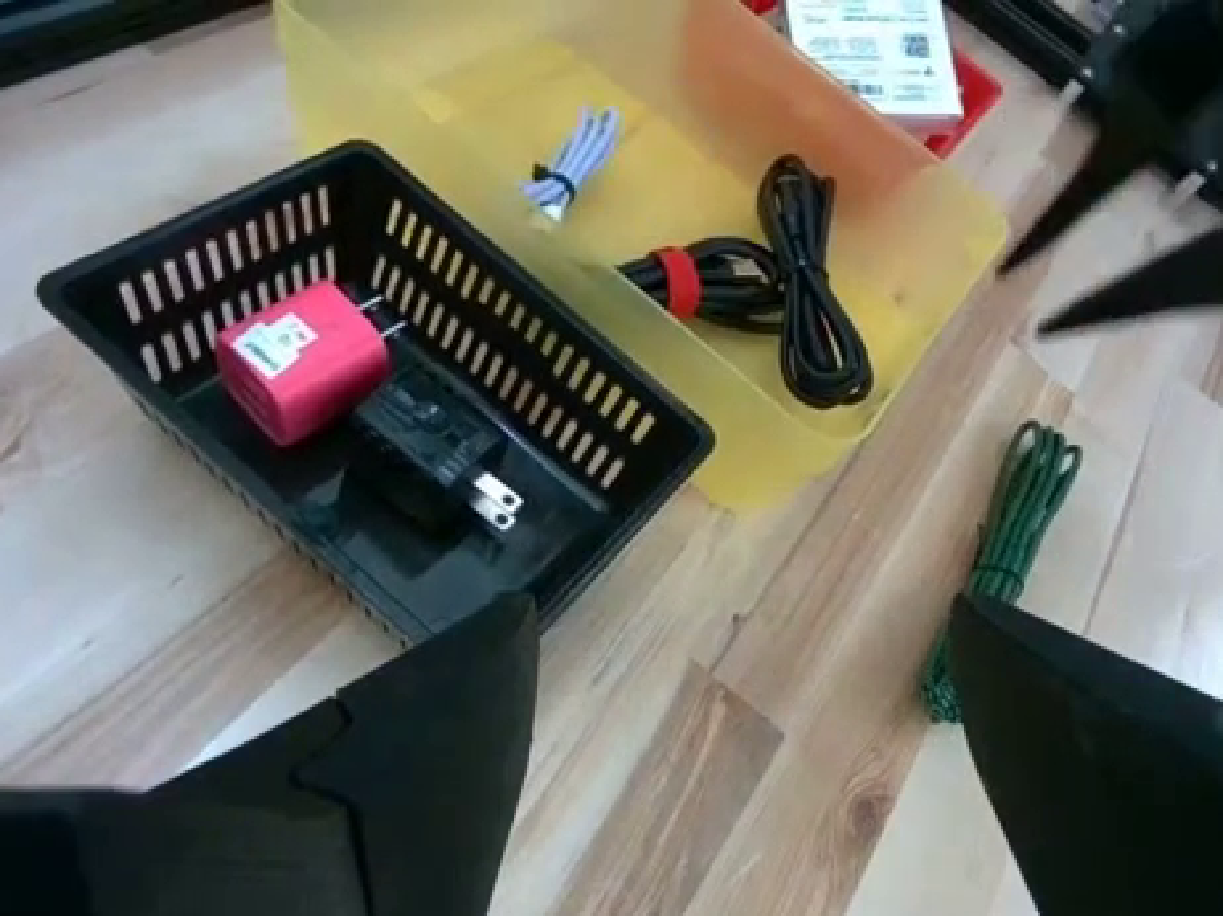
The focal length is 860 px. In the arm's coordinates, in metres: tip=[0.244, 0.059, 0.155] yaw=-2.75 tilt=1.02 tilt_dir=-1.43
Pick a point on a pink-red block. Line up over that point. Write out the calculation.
Pink-red block: pixel (297, 369)
Where the gripper would land: (484, 877)
Error right in the image ≈ -0.080 m
Error up in the image ≈ 0.126 m
Image right, in the arm's axes = (cos(yaw), sin(yaw)) = (cos(-2.75), sin(-2.75)) = (-0.924, -0.382)
Image up, in the arm's axes = (-sin(yaw), cos(yaw)) = (0.382, -0.924)
Move = error right × image right + error up × image up = -0.080 × (-0.924, -0.382) + 0.126 × (0.382, -0.924) = (0.122, -0.086) m
Target = tip + move = (0.244, 0.059) + (0.122, -0.086) = (0.366, -0.027) m
Distance to move = √(0.122² + (-0.086)²) = 0.149 m
Lined up to begin with (within 0.02 m)? 0.149 ≥ 0.02, so no
